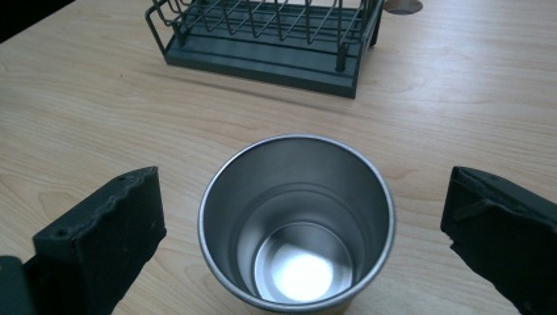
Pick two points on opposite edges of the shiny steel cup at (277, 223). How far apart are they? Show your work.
Real span ≈ 7.8 cm
Edge pixels: (199, 223), (394, 223)
Span in pixels = 394 - 199 = 195 px
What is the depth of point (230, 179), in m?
0.141
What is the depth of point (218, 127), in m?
0.269
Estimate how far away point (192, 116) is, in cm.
28.4
